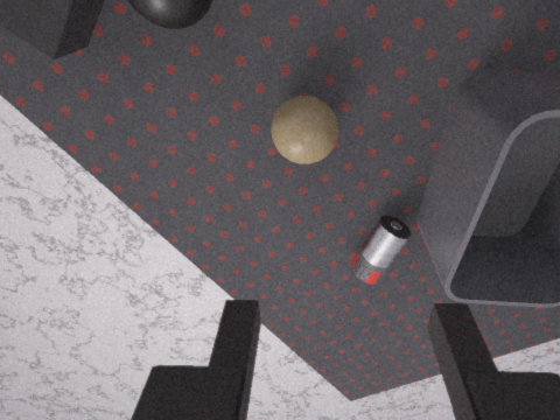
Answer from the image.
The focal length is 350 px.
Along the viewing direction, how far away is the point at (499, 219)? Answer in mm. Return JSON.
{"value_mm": 254}

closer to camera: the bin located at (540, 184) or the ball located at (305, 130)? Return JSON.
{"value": "ball"}

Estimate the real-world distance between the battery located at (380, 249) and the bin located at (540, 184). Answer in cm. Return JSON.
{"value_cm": 12.1}

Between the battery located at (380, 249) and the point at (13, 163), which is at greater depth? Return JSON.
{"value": "point at (13, 163)"}

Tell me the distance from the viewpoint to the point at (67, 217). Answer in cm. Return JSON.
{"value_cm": 117.9}

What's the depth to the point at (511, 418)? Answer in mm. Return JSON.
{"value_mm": 64}

